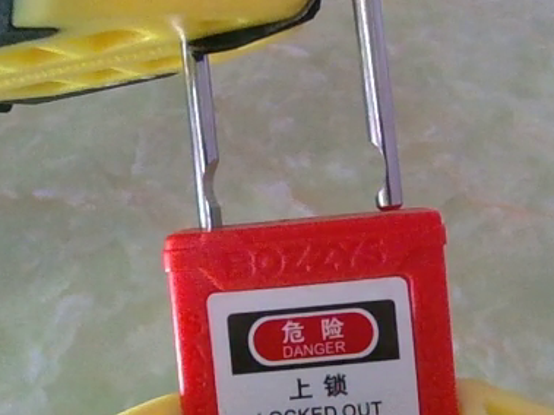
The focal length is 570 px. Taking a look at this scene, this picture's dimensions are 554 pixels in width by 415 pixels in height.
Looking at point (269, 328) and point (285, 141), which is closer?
point (269, 328)

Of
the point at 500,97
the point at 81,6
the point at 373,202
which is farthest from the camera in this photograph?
the point at 500,97

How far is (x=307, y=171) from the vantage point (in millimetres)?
304

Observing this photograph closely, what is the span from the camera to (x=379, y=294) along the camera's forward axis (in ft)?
0.25

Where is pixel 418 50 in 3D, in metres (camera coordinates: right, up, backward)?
(0.086, 0.095, -0.338)

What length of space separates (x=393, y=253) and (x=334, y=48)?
0.969ft

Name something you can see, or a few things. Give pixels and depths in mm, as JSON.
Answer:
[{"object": "red lock", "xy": [320, 385], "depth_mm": 76}]

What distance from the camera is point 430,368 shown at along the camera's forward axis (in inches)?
2.95

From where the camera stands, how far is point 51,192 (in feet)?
1.09

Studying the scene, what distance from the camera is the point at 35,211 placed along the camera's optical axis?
1.075 ft

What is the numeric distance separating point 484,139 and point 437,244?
0.777 feet

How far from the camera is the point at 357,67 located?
33.9cm

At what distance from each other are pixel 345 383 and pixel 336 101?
0.876 ft

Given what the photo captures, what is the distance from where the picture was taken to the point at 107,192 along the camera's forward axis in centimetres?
32.5

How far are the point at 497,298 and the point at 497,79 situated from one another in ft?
0.44

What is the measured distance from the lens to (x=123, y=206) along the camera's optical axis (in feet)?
1.04

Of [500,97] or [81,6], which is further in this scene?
[500,97]

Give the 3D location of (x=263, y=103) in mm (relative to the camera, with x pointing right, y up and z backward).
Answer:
(-7, 62, -339)
